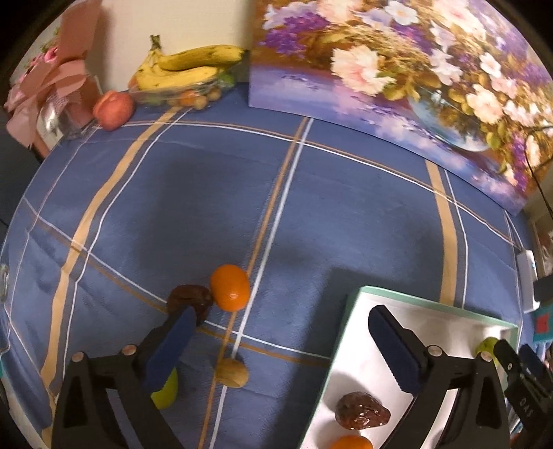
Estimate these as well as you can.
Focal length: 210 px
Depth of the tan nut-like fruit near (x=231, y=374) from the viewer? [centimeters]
approximately 12.9 centimeters

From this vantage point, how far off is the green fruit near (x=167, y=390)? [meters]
approximately 0.115 meters

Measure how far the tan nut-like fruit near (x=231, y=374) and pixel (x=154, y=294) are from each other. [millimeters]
approximately 100 millimeters

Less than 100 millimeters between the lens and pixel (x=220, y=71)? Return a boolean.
false

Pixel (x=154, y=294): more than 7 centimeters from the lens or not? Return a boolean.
true

